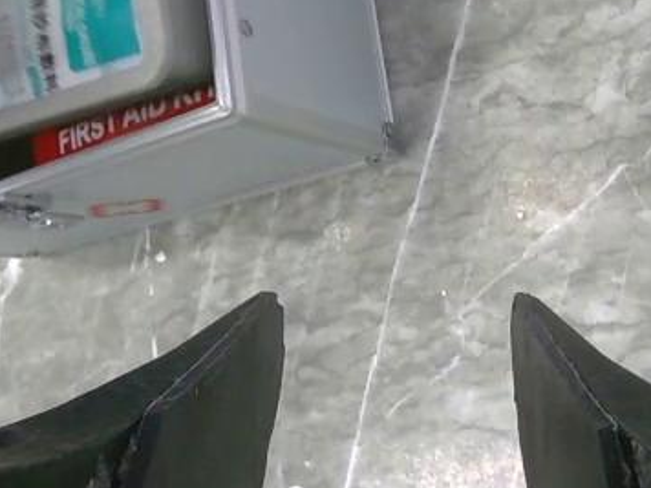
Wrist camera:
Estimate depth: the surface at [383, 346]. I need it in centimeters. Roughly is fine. It's roughly 33 centimeters from the lens.
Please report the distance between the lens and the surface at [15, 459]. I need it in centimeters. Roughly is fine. Close to 7 centimeters.
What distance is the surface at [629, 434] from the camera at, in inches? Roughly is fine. I'd estimate 3 inches.
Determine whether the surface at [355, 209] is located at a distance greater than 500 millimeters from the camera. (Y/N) N.
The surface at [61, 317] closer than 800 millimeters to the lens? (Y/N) Y.
